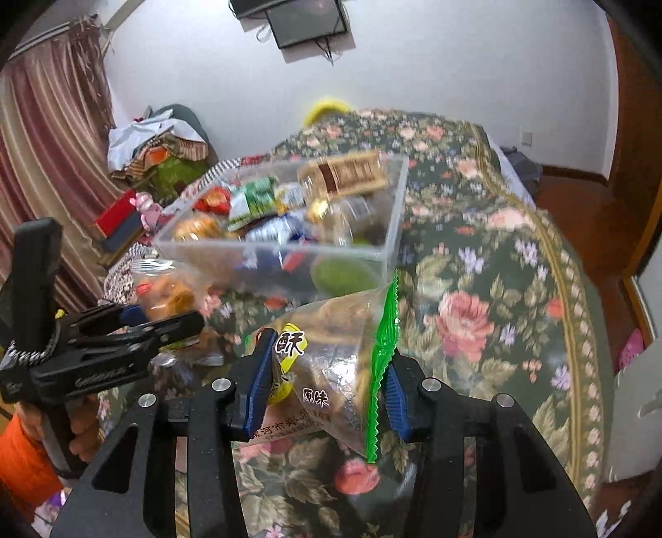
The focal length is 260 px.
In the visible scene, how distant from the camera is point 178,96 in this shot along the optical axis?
1270 millimetres

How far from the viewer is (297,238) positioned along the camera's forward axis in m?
0.221

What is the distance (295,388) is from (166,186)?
168.6 centimetres

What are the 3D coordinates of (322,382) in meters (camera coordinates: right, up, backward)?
(0.000, -0.040, -0.089)

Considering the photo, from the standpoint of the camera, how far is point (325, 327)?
10.3 cm

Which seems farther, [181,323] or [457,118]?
[457,118]

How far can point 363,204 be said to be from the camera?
213mm

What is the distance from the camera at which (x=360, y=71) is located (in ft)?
3.529

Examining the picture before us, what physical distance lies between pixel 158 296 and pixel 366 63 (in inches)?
58.96

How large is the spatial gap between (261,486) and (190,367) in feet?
0.423

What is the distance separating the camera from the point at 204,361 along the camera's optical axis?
8.11 inches

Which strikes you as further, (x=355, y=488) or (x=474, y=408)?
(x=355, y=488)

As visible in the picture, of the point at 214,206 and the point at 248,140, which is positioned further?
the point at 248,140

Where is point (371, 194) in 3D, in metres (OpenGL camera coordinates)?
(0.044, 0.073, -0.222)

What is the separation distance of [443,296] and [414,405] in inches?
5.42

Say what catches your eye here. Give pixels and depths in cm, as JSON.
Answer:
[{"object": "floral tablecloth", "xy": [476, 323], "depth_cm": 17.0}]

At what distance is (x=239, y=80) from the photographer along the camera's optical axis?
1193 millimetres

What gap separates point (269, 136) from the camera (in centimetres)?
147.7
